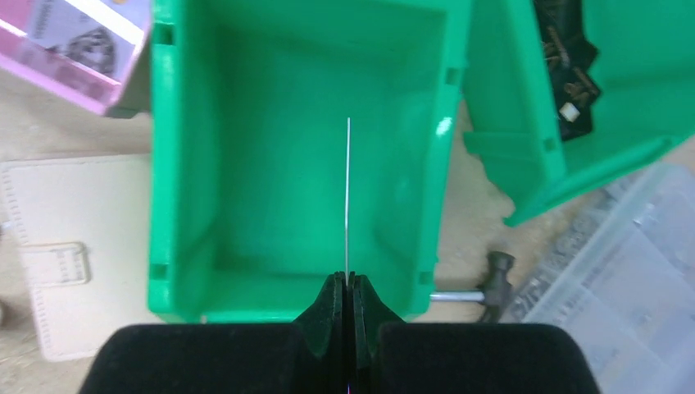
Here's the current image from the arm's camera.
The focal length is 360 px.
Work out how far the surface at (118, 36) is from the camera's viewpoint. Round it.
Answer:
18 cm
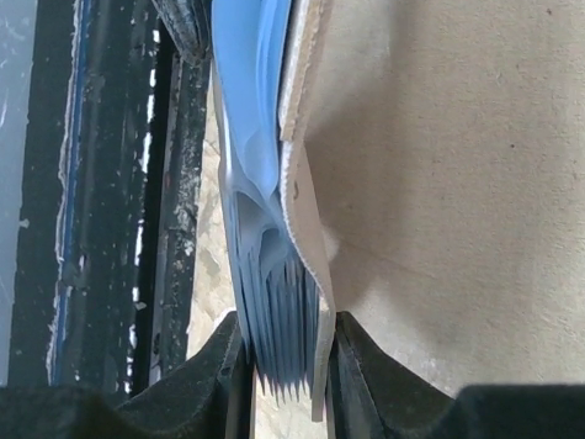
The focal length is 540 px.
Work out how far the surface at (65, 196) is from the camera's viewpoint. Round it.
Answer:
30 cm
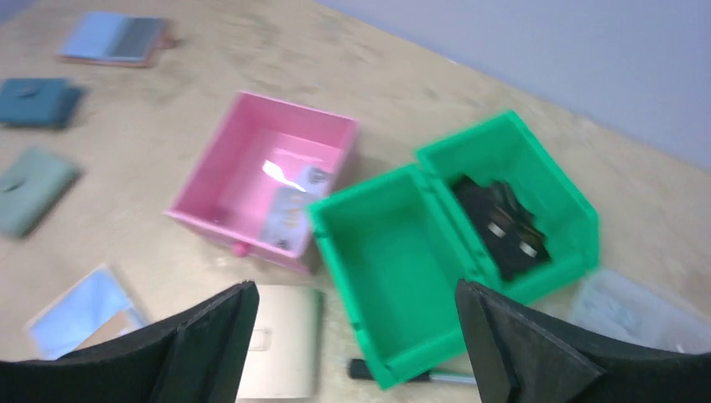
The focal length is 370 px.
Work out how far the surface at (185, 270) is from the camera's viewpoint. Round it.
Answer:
42 cm
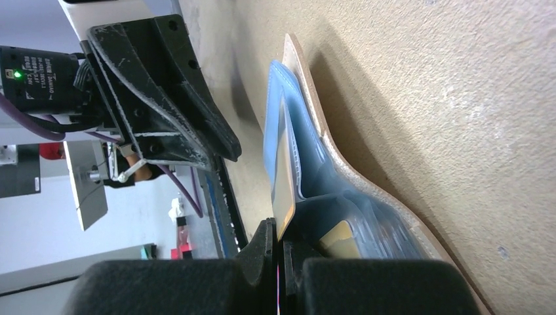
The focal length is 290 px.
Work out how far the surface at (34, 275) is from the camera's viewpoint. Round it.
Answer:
262 cm
